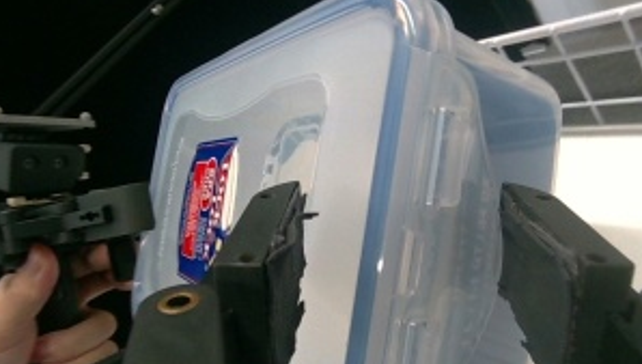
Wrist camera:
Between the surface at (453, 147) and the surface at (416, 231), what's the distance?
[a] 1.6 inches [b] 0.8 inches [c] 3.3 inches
b
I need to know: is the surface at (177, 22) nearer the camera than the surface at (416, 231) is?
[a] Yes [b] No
b
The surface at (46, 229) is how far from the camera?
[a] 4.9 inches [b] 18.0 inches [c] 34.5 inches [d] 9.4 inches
d
